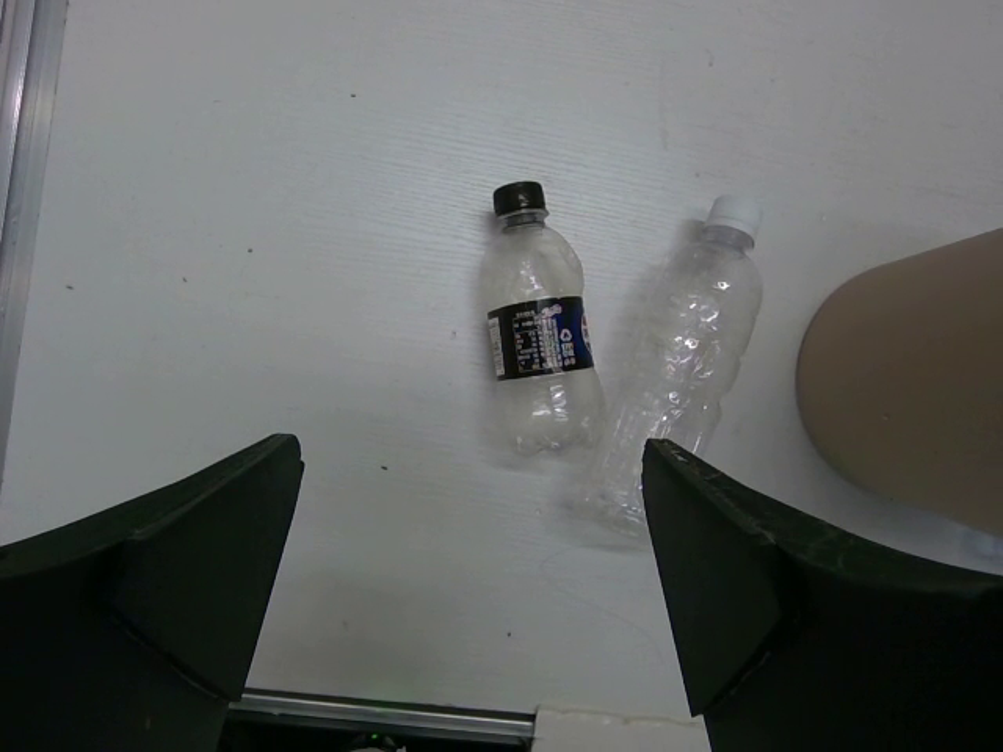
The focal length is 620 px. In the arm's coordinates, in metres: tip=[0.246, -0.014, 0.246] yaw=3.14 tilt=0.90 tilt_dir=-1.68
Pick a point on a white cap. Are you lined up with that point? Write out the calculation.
White cap: pixel (737, 212)
Spot straight below the gripper: (435, 410)
Error right in the picture: about 0.175 m
Error up in the picture: about 0.117 m
Picture right, in the arm's axes = (cos(yaw), sin(yaw)) = (cos(3.14), sin(3.14)) = (-1.000, 0.002)
Picture up, in the arm's axes = (-sin(yaw), cos(yaw)) = (-0.002, -1.000)
Move = error right * picture right + error up * picture up = 0.175 * (-1.000, 0.002) + 0.117 * (-0.002, -1.000) = (-0.175, -0.117) m
Target = tip + move = (0.246, -0.014) + (-0.175, -0.117) = (0.071, -0.131) m
Distance to move = sqrt((-0.175)^2 + (-0.117)^2) = 0.211 m
Lined up (within 0.02 m)? 0.211 >= 0.02, so no
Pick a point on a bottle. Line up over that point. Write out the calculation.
Bottle: pixel (552, 406)
Spot straight below the gripper: (435, 410)
Error right in the picture: about 0.062 m
Error up in the picture: about 0.004 m
Picture right, in the arm's axes = (cos(yaw), sin(yaw)) = (cos(3.14), sin(3.14)) = (-1.000, 0.002)
Picture up, in the arm's axes = (-sin(yaw), cos(yaw)) = (-0.002, -1.000)
Move = error right * picture right + error up * picture up = 0.062 * (-1.000, 0.002) + 0.004 * (-0.002, -1.000) = (-0.062, -0.004) m
Target = tip + move = (0.246, -0.014) + (-0.062, -0.004) = (0.184, -0.018) m
Distance to move = sqrt((-0.062)^2 + (-0.004)^2) = 0.062 m
Lined up before moving (within 0.02 m)? 0.062 >= 0.02, so no
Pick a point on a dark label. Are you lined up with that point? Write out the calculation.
Dark label: pixel (538, 336)
Spot straight below the gripper: (435, 410)
Error right in the picture: about 0.053 m
Error up in the picture: about 0.042 m
Picture right, in the arm's axes = (cos(yaw), sin(yaw)) = (cos(3.14), sin(3.14)) = (-1.000, 0.002)
Picture up, in the arm's axes = (-sin(yaw), cos(yaw)) = (-0.002, -1.000)
Move = error right * picture right + error up * picture up = 0.053 * (-1.000, 0.002) + 0.042 * (-0.002, -1.000) = (-0.053, -0.042) m
Target = tip + move = (0.246, -0.014) + (-0.053, -0.042) = (0.193, -0.056) m
Distance to move = sqrt((-0.053)^2 + (-0.042)^2) = 0.068 m
Lined up (within 0.02 m)? 0.068 >= 0.02, so no
